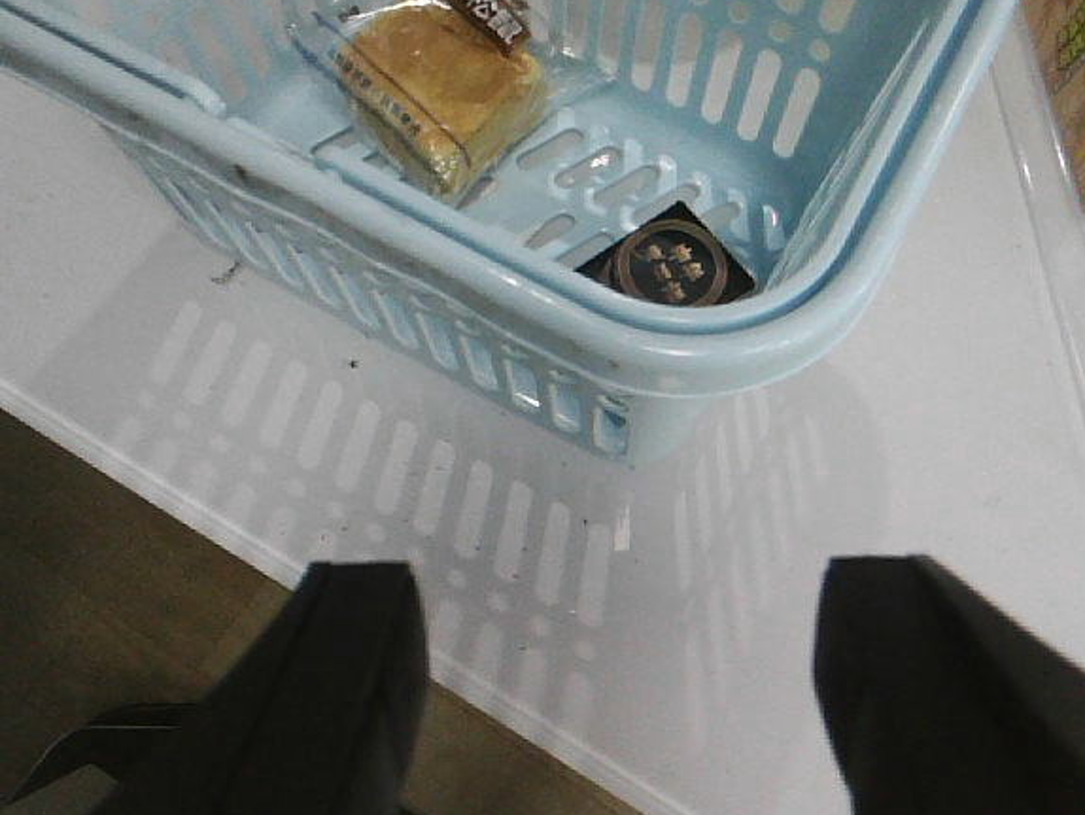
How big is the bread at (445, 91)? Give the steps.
True size ≈ 8.3 cm
Edge pixels: (371, 17), (505, 151)
Apparent size = √((505 - 371)² + (151 - 17)²) = 190 px
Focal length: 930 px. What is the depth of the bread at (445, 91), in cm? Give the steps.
Depth = focal length × true size / apparent size = 930 × 8.3 / 190 = 40.6 cm
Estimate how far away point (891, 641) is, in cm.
9.5
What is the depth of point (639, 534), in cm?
39.5
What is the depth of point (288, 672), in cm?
9.0
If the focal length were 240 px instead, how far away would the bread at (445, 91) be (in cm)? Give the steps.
Depth = focal length × true size / apparent size = 240 × 8.3 / 190 = 10.5 cm
